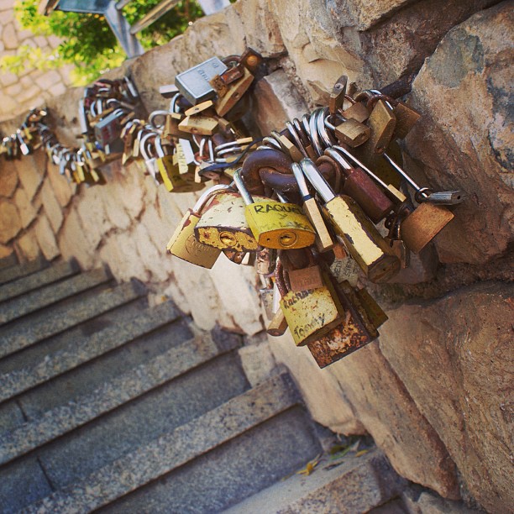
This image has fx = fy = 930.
Checking the yellow padlock at x=275, y=221 against the silver padlock at x=200, y=80, the farther from the camera turns out to be the silver padlock.
As for point x=502, y=159 and point x=119, y=440, the farther away is point x=119, y=440.
Along the camera's viewing axis, the padlock at x=354, y=229 is 67 cm out.
The depth of point x=503, y=223 is 72 cm.
The distance between the camera and point x=465, y=144 comes out to 71 cm.
